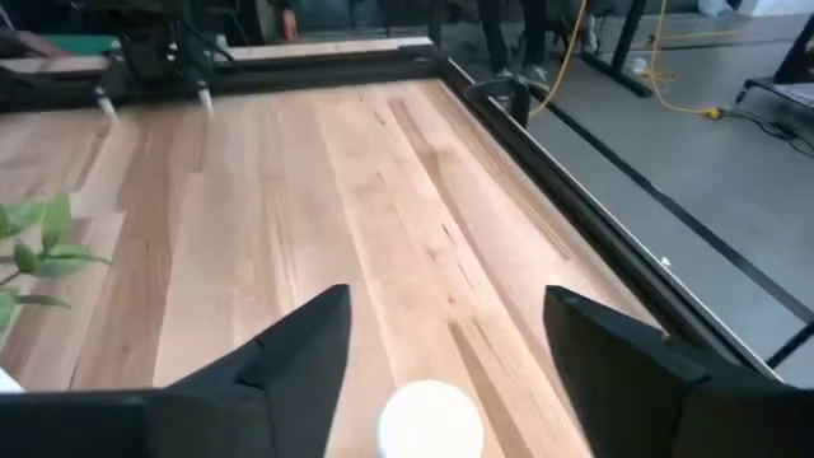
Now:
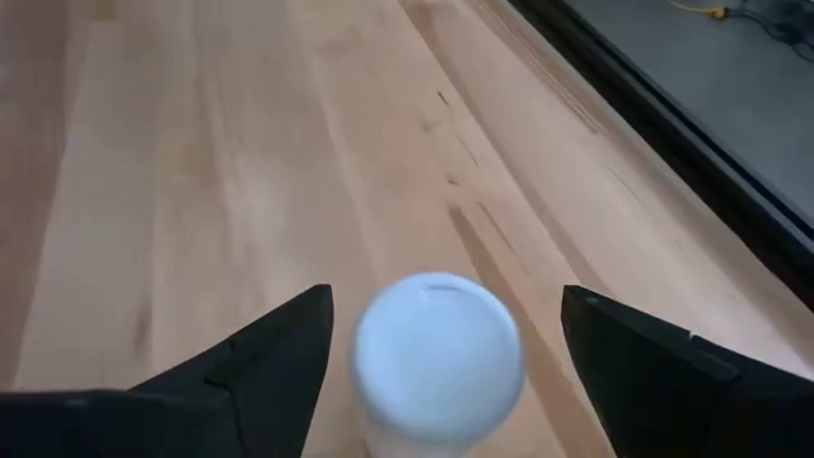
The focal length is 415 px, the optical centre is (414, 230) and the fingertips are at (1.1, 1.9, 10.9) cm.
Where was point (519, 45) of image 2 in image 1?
[507, 183]
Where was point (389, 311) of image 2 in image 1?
[400, 402]
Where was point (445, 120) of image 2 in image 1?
[447, 249]
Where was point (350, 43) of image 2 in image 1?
[375, 185]
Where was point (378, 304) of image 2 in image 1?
[393, 398]
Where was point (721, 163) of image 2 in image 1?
[665, 289]
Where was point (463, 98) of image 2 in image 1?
[462, 230]
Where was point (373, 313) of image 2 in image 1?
[389, 405]
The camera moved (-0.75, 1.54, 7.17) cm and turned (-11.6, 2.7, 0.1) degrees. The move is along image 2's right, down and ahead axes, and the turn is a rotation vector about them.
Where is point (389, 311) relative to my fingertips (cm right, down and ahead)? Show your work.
Same point in image 1: (400, 402)
Lens distortion: small
Without the rotation = (400, 402) rotated by (11.6, -2.7, -0.1) degrees = (382, 310)
Shift in x = 382 - 389 = -7 px, too small to triangulate
Depth by eye ~ 9.0 cm
Right of the camera = (x - centre x) * depth / focal length = (389 - 414) * 9.0 / 415 = -0.5 cm
Down from the camera = (y - centre y) * depth / focal length = (311 - 230) * 9.0 / 415 = 1.8 cm
Offset = (right, down, depth) - fingertips = (-0.5, 1.8, 9.0) - (1.1, 1.9, 10.9) = (-1.6, -0.1, -1.9) cm
Between the fingers? yes
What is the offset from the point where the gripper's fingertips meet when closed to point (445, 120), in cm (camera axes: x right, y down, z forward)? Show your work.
Same point in image 1: (447, 249)
Lens distortion: small
Without the rotation = (447, 249) rotated by (11.6, -2.7, -0.1) degrees = (428, 164)
Shift in y = 164 - 120 = 44 px
Pixels from centre = 164 - 230 = -66 px
Depth = (focal length * move down - pixels from centre * move ahead) / shift = (415 * 1.54 - (-66) * 7.17) / 44 = (639.1 - (-473.22)) / 44 = 1112.32 / 44 = 25.3 cm
Right of the camera = (x - centre x) * depth / focal length = (445 - 414) * 25.3 / 415 = 1.9 cm
Down from the camera = (y - centre y) * depth / focal length = (120 - 230) * 25.3 / 415 = -6.7 cm
Offset = (right, down, depth) - fingertips = (1.9, -6.7, 25.3) - (1.1, 1.9, 10.9) = (0.8, -8.6, 14.4) cm
Between the fingers? no
